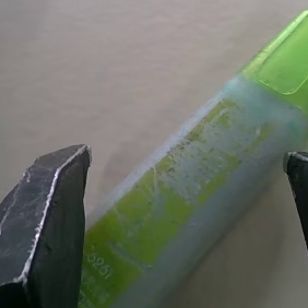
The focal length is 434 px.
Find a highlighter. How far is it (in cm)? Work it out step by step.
Pixel: (223, 163)
Edges: (173, 138), (247, 208)
Size in pixels = √((247 - 173)² + (208 - 138)²) = 102 px
Actual size ≈ 2.5 cm
Depth = focal length × actual size / size in pixels = 434 × 2.5 / 102 = 10.6 cm
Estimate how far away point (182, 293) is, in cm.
10.1
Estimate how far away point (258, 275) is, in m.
0.102
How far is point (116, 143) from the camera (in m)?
0.122
